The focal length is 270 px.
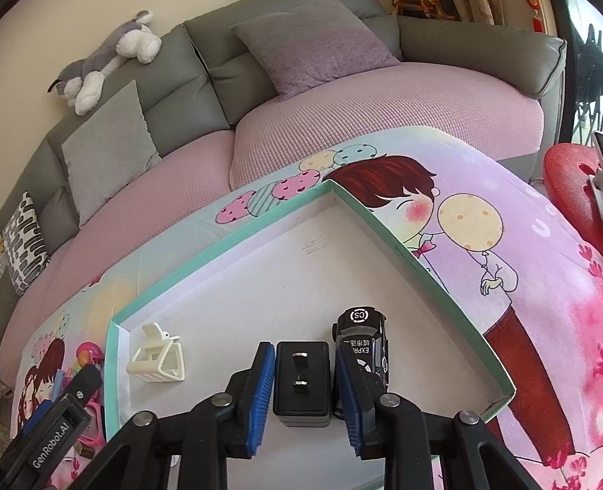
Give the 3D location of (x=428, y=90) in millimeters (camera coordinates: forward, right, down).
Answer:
(459, 267, -345)

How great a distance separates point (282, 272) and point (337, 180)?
5.02 inches

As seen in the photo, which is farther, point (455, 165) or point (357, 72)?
point (357, 72)

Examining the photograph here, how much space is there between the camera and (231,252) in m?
0.256

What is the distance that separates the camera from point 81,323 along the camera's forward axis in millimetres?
319

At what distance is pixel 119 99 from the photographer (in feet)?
2.242

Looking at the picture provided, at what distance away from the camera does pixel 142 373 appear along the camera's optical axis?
0.581 ft

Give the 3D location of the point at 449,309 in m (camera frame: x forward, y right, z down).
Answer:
(0.139, 0.089, 0.037)

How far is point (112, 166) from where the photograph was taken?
2.252 feet

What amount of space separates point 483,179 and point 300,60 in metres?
0.658

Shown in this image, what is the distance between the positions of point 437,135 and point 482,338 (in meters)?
0.305

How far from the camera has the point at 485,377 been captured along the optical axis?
0.370 ft

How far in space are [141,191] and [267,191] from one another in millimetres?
475

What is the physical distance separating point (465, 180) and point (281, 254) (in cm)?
19.7

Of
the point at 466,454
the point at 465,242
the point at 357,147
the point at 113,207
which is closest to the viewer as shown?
the point at 466,454

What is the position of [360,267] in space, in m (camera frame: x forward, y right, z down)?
(0.207, 0.047, 0.018)

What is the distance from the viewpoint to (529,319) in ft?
0.404

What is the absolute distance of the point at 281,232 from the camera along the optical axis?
0.263m

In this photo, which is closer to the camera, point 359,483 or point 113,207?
point 359,483

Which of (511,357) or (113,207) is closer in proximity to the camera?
(511,357)

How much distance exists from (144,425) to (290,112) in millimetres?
618

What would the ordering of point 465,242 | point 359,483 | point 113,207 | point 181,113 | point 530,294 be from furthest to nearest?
point 181,113, point 113,207, point 465,242, point 530,294, point 359,483

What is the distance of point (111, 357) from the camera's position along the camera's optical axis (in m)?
0.211
